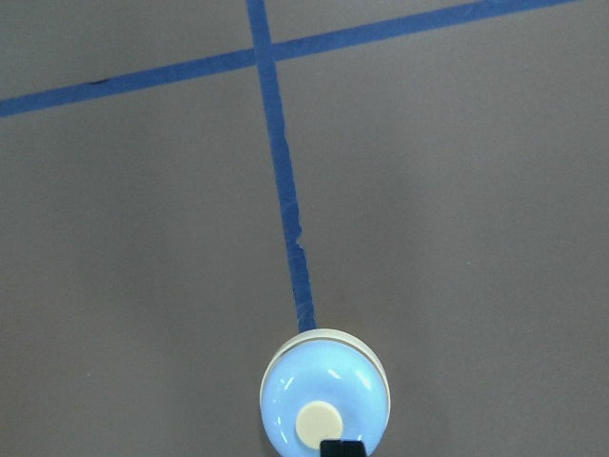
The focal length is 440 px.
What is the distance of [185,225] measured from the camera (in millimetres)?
241

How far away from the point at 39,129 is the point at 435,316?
24.2 centimetres

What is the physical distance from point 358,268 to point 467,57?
124mm

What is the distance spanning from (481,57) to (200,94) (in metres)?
0.150

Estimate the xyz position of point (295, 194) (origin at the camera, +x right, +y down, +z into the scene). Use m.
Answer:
(-0.005, -0.017, 0.236)

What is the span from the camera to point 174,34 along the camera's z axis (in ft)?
0.794

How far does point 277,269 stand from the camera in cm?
23.6

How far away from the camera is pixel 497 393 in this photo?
0.226 metres

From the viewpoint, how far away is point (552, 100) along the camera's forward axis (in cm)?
22.5

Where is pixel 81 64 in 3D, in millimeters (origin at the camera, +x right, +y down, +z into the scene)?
(-126, -92, 247)

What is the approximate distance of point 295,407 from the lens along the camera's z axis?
0.192 m

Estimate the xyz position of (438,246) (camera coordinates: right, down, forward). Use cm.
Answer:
(7.0, 1.0, 22.9)

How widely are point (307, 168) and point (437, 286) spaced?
0.092 meters

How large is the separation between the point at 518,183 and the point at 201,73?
0.178m

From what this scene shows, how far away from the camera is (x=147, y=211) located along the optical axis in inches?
9.56

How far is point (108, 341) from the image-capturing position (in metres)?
0.244

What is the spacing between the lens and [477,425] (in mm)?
226

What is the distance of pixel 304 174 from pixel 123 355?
142 mm
